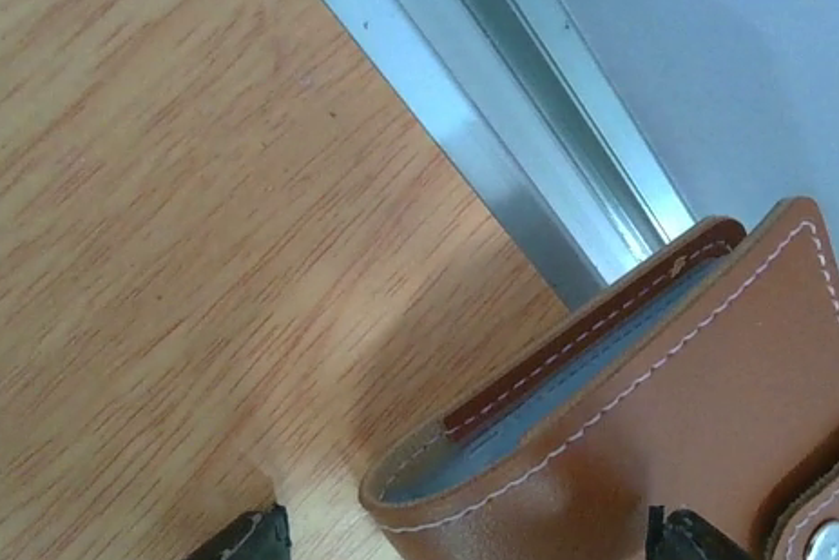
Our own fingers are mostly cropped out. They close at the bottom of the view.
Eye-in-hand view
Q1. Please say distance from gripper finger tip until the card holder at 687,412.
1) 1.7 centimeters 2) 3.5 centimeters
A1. 2

